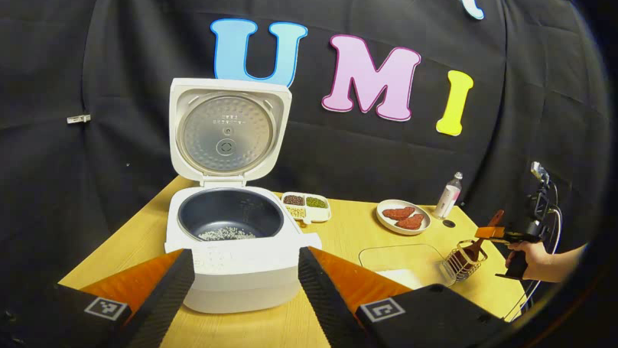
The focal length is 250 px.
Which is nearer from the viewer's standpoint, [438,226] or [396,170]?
[438,226]

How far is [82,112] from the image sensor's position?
22.92 inches

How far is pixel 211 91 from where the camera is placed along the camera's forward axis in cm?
37.8

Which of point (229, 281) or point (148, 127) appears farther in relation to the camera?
point (148, 127)

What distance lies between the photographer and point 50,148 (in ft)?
1.54

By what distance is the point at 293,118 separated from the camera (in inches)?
31.75

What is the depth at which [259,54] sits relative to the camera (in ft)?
2.29

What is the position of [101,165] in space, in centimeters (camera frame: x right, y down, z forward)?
(-80.2, -0.8, 70.8)

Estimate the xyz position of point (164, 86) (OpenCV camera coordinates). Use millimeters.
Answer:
(-490, -343, 687)

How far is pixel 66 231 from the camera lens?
57.6 centimetres

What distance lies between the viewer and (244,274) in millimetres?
281

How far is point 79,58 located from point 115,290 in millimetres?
964

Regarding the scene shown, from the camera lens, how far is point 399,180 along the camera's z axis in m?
0.97

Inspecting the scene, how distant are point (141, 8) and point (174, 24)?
6.79 inches

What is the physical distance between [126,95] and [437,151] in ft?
4.16

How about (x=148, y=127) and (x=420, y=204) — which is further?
(x=420, y=204)

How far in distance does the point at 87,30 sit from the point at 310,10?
83.7 centimetres
